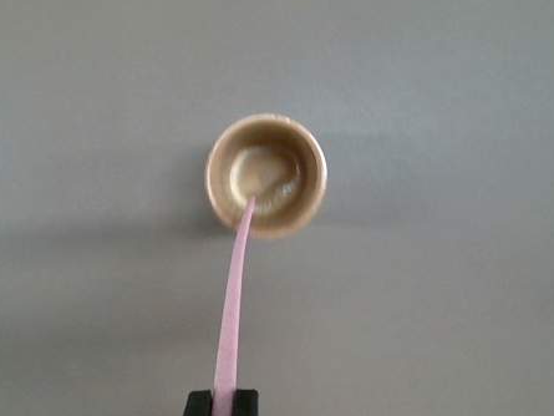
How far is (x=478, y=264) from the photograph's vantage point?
0.451 m

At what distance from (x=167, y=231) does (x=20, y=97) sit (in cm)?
17.9

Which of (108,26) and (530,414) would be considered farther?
(530,414)

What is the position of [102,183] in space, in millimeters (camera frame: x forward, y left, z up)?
(438, 160, 22)

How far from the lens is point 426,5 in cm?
43.5

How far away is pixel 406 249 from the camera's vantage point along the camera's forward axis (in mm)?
448

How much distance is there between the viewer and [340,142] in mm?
441

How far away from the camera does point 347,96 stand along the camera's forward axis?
439mm

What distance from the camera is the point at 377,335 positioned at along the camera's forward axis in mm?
453

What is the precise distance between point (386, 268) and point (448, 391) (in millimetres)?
136

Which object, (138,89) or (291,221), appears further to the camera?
(138,89)

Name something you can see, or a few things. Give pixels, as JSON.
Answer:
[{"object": "chopstick", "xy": [230, 320]}]

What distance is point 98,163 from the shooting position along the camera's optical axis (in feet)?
1.433

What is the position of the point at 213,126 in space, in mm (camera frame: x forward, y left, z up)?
(437, 57, 73)

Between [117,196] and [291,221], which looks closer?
[291,221]

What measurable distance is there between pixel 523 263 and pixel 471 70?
0.182m

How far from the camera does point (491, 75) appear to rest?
0.440m

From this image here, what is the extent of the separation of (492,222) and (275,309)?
0.703ft
